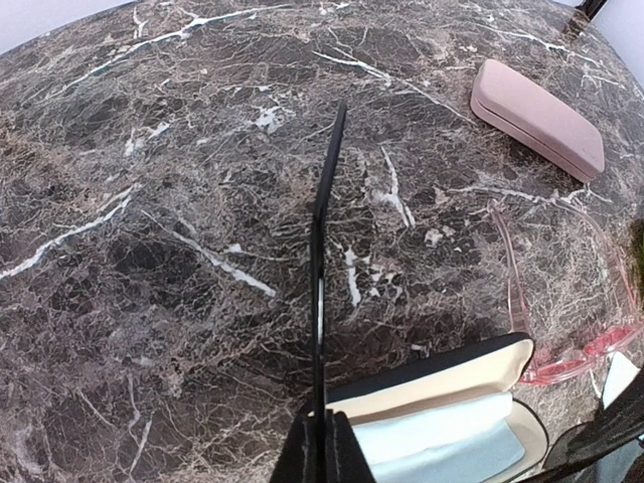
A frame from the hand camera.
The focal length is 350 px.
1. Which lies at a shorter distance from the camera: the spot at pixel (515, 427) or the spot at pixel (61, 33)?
The spot at pixel (515, 427).
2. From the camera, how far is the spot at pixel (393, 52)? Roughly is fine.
12 inches.
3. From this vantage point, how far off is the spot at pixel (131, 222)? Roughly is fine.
9 inches.
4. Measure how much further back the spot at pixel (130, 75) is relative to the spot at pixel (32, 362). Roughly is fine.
3 inches.
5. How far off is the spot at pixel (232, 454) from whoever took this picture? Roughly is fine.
7 inches.
